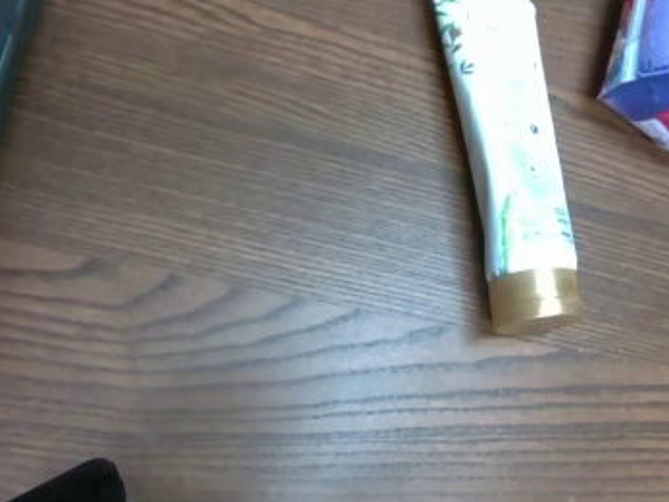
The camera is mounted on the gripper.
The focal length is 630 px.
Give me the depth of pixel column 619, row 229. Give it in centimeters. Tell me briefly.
It's about 36.0 centimeters away.

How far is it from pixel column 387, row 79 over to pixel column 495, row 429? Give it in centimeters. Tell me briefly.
About 20.9 centimeters.

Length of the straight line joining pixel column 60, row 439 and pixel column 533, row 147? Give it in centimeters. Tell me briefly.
Somewhere around 27.2 centimeters.

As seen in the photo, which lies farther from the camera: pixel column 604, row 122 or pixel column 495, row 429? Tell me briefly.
Pixel column 604, row 122, by depth.

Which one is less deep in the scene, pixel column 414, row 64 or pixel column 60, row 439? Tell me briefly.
Closer: pixel column 60, row 439

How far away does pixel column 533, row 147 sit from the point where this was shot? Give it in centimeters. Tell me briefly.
I'd estimate 32.5 centimeters.

